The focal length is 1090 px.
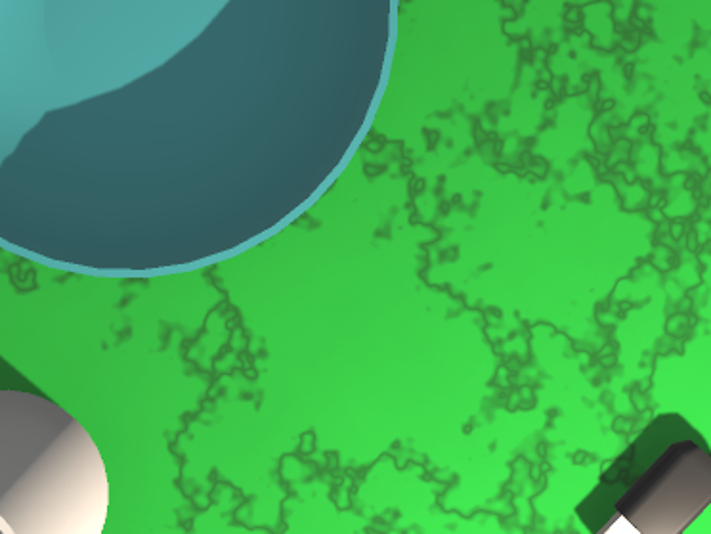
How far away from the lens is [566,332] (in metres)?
0.448

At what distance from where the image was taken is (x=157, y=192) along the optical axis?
422 millimetres

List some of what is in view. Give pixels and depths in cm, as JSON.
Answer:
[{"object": "plug", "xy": [660, 506], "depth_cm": 44.2}, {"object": "bowl", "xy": [125, 4], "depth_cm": 42.4}]

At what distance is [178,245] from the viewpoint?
0.403 meters

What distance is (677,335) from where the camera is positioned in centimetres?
45.0

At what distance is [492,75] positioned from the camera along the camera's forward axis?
437 mm

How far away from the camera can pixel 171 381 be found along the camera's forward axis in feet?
1.457

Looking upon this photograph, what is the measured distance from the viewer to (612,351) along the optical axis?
0.450 metres

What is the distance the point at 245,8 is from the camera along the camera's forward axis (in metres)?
0.426
